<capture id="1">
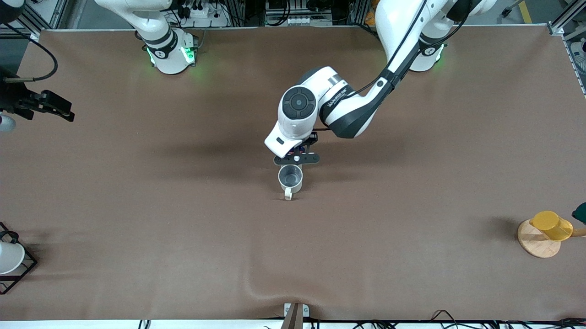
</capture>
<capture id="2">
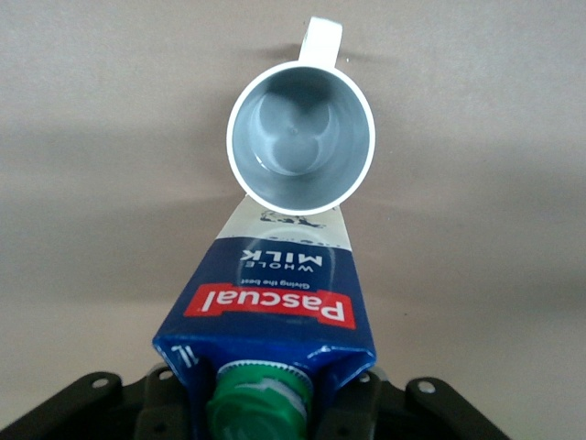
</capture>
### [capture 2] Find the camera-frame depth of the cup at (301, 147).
28.0 centimetres.

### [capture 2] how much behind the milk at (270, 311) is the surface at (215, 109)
16.0 centimetres.

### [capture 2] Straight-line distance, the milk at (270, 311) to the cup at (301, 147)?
18.7 centimetres.

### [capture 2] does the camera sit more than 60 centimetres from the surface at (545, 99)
No.

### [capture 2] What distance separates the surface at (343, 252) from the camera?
16.6 centimetres.

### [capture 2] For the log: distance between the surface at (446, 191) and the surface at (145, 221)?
25.8 centimetres.

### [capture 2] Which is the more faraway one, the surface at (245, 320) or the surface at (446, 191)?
The surface at (446, 191).

